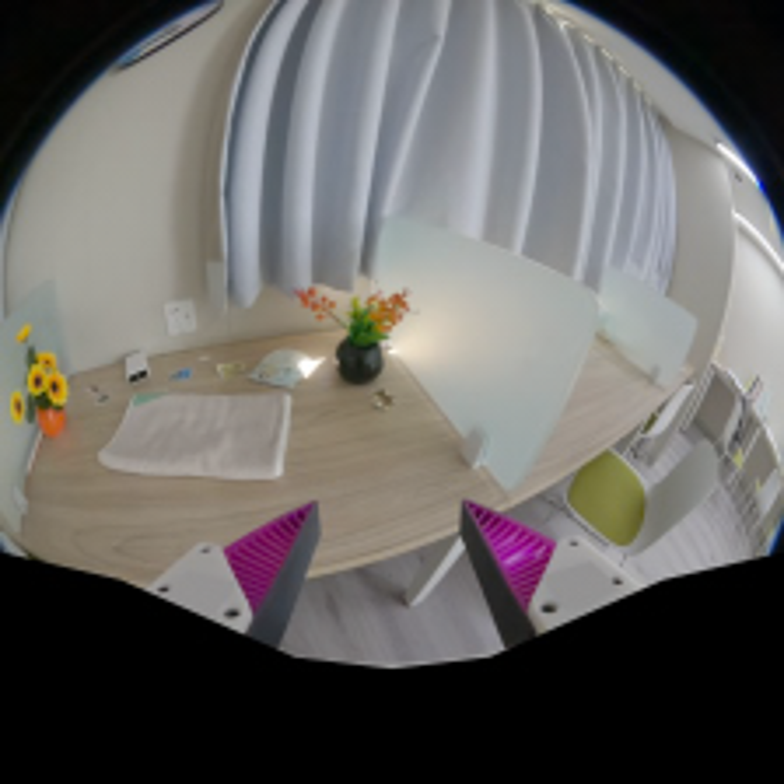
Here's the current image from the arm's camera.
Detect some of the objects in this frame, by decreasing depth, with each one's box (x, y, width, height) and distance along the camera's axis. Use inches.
- white wall socket: [164, 301, 32, 35]; 24.5 in
- black vase: [336, 340, 49, 45]; 24.0 in
- orange flower bouquet: [294, 287, 116, 98]; 22.8 in
- small white box: [126, 354, 24, 28]; 21.2 in
- white towel: [98, 392, 192, 88]; 16.4 in
- frosted divider panel: [374, 217, 224, 273]; 16.3 in

